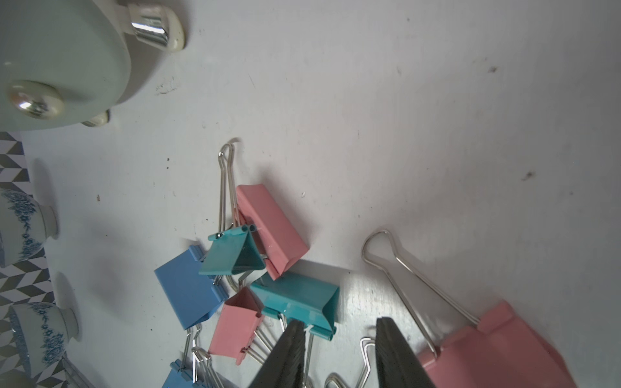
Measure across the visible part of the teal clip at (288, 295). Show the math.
Real size ≈ 5.0 cm
Edge pixels: (252, 282), (336, 314)
Size in pixels = √((336 - 252)² + (314 - 282)²) = 90 px
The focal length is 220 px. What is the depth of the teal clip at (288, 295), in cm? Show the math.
Depth = focal length × real size / size in pixels = 220 × 5.0 / 90 = 12.2 cm
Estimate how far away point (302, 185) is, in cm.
12.1
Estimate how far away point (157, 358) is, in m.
0.232
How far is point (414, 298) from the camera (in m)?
0.101
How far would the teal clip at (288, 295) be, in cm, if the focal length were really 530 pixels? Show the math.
Depth = focal length × real size / size in pixels = 530 × 5.0 / 90 = 29.4 cm
